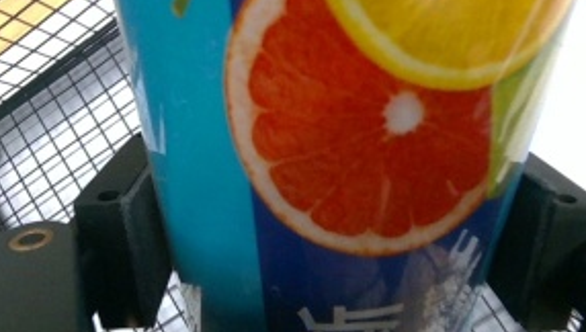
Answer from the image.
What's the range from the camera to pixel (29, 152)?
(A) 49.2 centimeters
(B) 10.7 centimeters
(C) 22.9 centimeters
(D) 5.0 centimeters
C

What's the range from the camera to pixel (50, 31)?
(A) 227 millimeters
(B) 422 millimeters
A

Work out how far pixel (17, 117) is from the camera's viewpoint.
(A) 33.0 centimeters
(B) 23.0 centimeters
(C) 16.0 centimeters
B

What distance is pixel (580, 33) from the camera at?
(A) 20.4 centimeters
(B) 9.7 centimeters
A

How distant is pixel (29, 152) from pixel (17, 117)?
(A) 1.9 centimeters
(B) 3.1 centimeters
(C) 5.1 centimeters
A

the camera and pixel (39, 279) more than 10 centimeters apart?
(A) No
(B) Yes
A

